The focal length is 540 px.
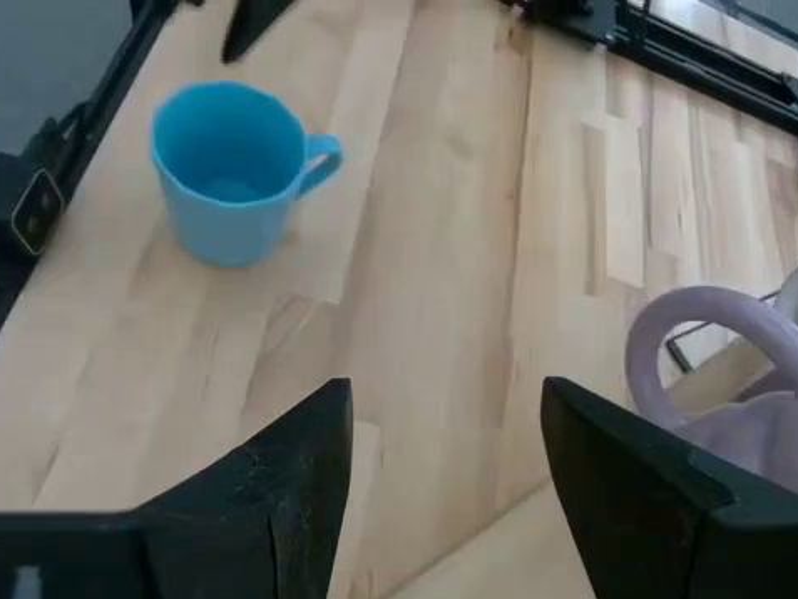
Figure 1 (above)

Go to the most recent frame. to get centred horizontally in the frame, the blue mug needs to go right.
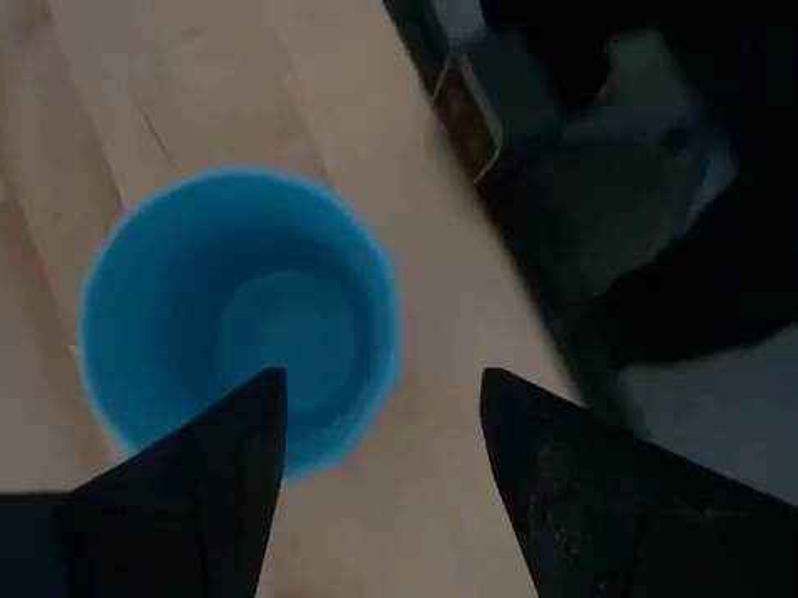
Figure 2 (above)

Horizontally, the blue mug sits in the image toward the left.
